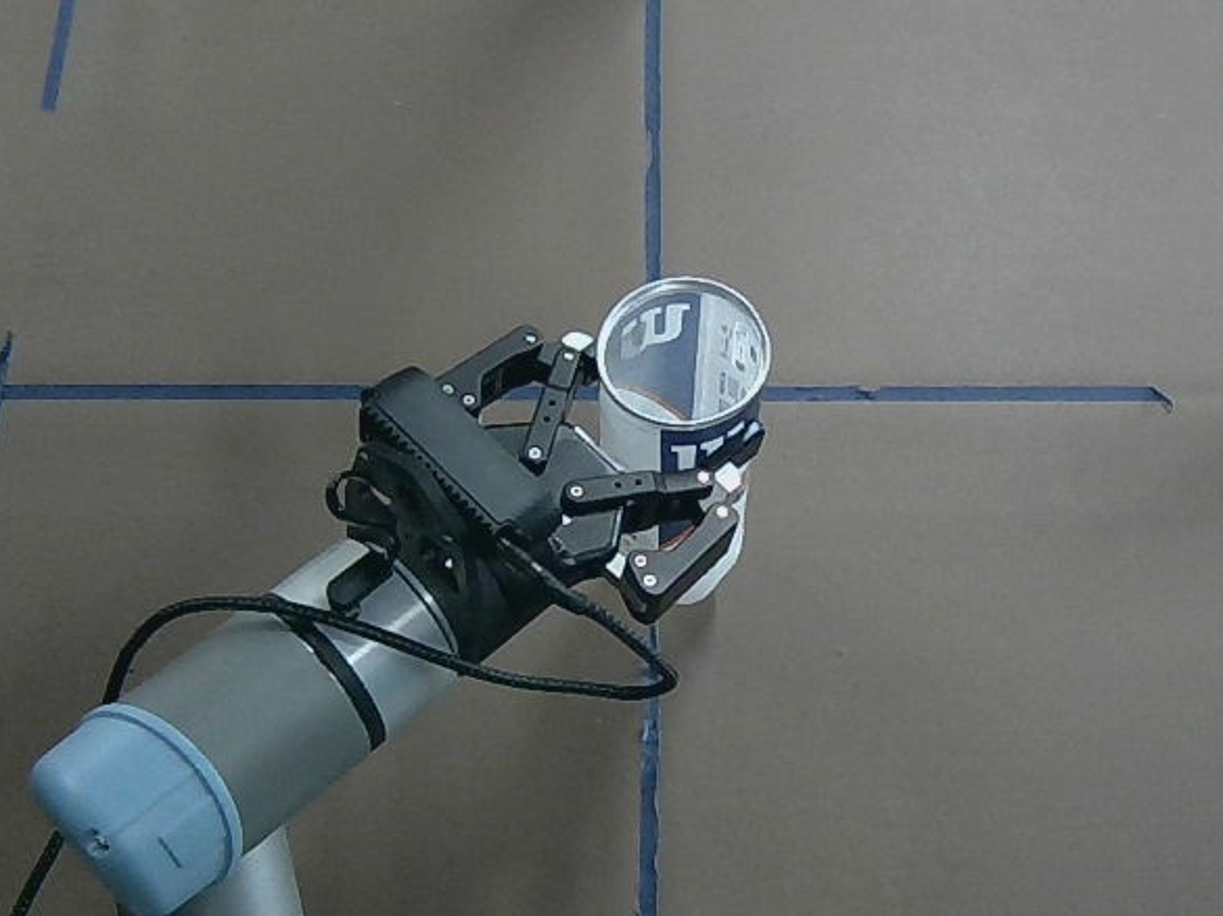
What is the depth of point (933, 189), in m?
0.948
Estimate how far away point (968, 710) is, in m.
0.827
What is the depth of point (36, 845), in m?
0.794
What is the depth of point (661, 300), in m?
0.672
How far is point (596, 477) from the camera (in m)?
0.626
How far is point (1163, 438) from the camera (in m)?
0.890
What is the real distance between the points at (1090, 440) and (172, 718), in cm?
57.9
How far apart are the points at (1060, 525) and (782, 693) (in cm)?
19.6
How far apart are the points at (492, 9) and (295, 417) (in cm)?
32.4
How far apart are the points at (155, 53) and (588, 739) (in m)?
0.555
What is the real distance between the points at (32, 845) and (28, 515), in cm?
19.7
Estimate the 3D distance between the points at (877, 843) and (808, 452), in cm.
23.9
